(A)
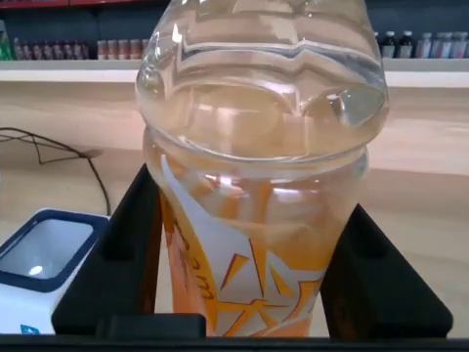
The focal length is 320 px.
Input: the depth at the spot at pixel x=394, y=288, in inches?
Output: Around 2.9 inches.
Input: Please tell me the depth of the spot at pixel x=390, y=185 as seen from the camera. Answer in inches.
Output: Somewhere near 19.5 inches.
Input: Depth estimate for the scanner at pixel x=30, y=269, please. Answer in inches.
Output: That's 9.9 inches.
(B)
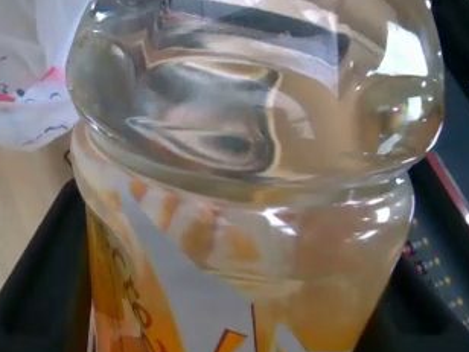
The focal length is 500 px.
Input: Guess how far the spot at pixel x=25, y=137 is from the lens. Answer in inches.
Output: Close to 12.3 inches.
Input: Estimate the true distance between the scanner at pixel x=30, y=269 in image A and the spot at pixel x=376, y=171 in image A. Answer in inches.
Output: About 19.3 inches.
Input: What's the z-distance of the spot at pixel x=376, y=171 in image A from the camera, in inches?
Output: It's about 20.8 inches away.
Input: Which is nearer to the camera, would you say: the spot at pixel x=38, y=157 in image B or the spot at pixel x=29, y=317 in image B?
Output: The closer one is the spot at pixel x=29, y=317 in image B.
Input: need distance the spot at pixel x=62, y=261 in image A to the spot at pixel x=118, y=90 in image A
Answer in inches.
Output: Around 16.0 inches, point to point.
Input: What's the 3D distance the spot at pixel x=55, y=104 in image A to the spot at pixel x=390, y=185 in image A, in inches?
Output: roughly 25.0 inches
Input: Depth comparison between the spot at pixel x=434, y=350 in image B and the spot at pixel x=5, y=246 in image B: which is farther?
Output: The spot at pixel x=5, y=246 in image B, I'd say.
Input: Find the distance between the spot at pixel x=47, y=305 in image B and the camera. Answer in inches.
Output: I'd estimate 3.1 inches.
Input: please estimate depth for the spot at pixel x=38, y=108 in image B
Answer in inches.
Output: Its depth is about 12.2 inches.
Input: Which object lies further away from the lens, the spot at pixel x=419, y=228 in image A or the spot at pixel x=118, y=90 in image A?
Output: The spot at pixel x=118, y=90 in image A, it's more distant.
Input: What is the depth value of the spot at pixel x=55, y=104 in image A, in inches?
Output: I'd say 24.6 inches.
